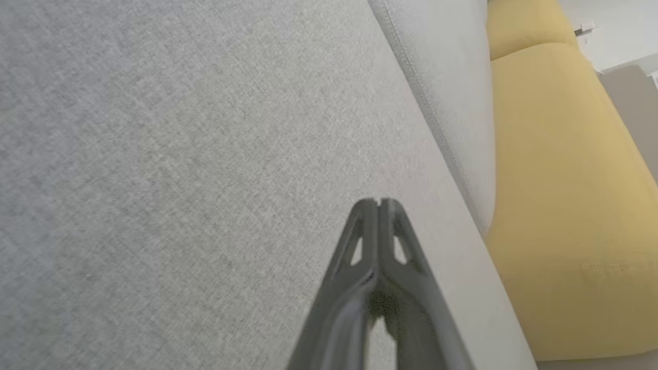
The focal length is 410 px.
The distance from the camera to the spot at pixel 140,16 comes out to 16 centimetres.
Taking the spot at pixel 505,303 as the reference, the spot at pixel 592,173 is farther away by 33 centimetres.
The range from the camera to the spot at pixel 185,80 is 17 centimetres.
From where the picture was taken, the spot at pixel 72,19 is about 14 centimetres away.
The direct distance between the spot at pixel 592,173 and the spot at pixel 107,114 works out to 97 centimetres.
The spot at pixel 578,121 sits 102 centimetres from the camera.
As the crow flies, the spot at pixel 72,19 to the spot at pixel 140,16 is 3 centimetres.
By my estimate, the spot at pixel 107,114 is 15 centimetres from the camera.
